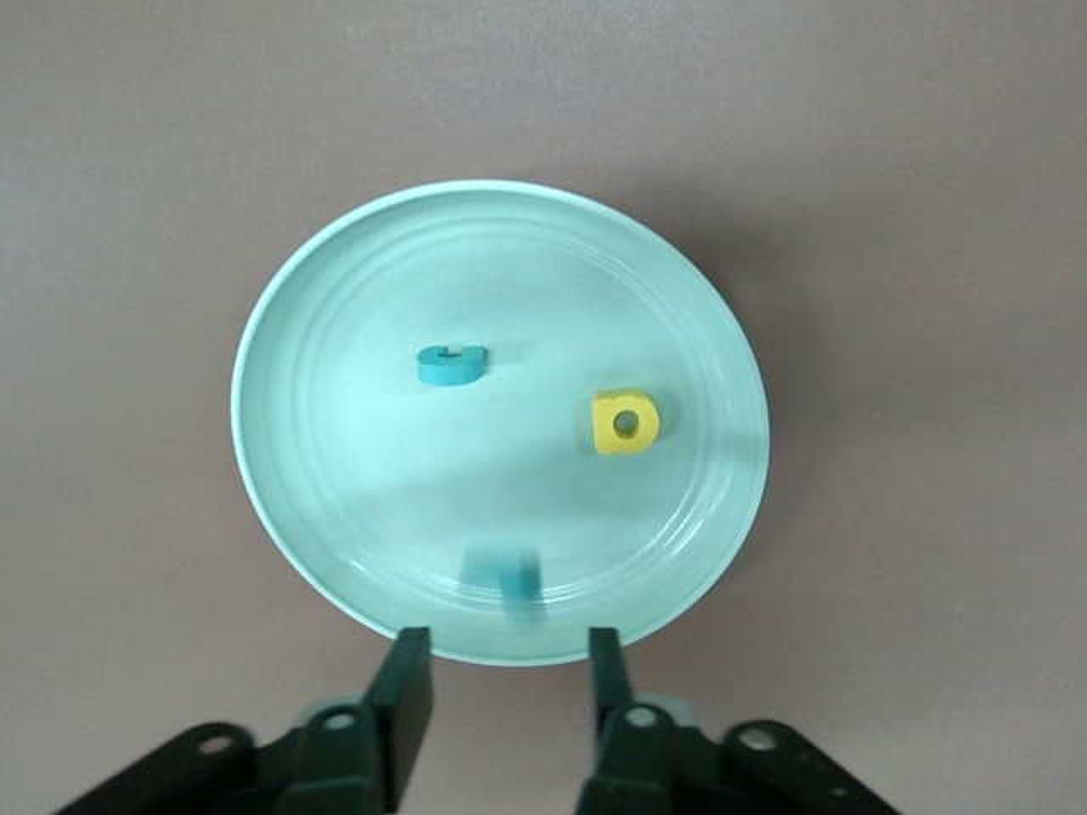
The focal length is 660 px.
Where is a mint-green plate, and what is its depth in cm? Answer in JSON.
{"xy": [462, 510], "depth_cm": 27.7}
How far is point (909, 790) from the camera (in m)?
0.33
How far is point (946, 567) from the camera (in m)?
0.28
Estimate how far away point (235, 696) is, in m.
0.34
